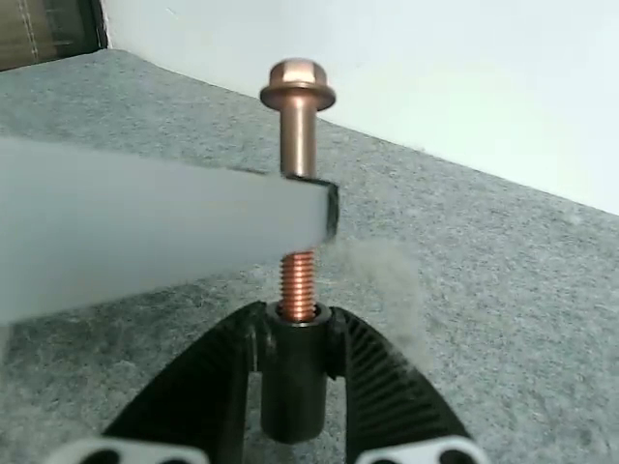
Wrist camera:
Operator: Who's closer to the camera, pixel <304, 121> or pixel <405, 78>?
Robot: Pixel <304, 121>
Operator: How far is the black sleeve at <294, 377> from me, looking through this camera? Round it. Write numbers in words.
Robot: Eleven centimetres
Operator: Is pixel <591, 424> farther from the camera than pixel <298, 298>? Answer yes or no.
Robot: Yes
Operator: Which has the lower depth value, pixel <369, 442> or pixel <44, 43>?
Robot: Pixel <369, 442>
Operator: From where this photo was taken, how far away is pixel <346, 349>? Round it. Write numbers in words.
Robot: Eleven centimetres
